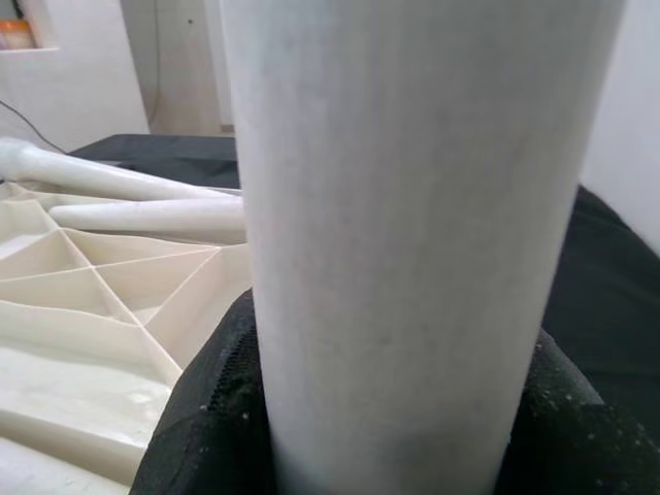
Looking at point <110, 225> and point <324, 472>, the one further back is point <110, 225>.
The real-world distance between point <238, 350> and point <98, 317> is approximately 20.7 cm.
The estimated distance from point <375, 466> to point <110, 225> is 36.0 cm.
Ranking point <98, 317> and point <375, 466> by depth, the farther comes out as point <98, 317>.
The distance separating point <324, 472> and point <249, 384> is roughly 1.6 cm.
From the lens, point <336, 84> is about 4.5 cm away.
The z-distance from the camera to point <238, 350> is 6.5 cm.
